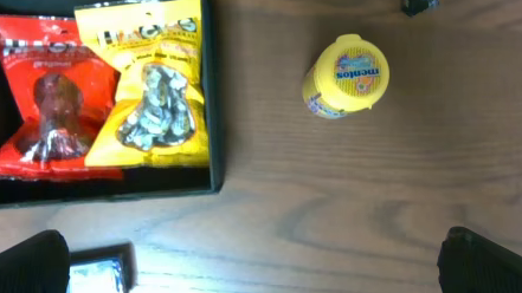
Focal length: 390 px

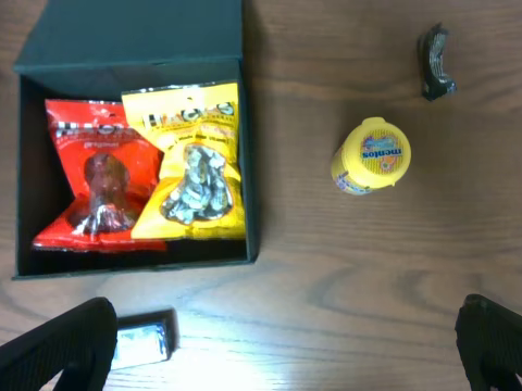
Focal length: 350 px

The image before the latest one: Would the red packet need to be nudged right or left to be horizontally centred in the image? right
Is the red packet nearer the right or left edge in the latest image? left
